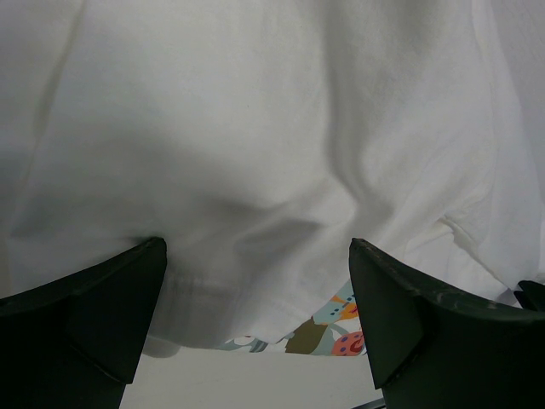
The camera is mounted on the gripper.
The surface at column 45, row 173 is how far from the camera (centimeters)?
11.8 centimeters

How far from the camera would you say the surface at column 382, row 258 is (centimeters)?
11.3 centimeters

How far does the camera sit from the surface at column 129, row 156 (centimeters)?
13.1 centimeters

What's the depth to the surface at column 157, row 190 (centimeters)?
14.2 centimeters

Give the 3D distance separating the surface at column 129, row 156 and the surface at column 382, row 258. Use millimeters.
102 millimeters

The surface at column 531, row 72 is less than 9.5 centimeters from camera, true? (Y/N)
N

